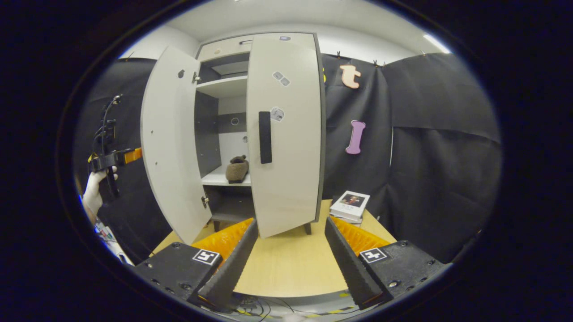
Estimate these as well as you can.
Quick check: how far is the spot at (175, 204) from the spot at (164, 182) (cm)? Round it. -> 9 centimetres.
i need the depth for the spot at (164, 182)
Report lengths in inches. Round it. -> 12 inches.
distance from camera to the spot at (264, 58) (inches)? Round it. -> 12 inches.
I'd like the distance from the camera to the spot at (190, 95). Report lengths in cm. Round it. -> 39 centimetres.
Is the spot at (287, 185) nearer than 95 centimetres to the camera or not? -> Yes.
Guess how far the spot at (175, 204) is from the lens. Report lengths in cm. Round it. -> 33 centimetres.
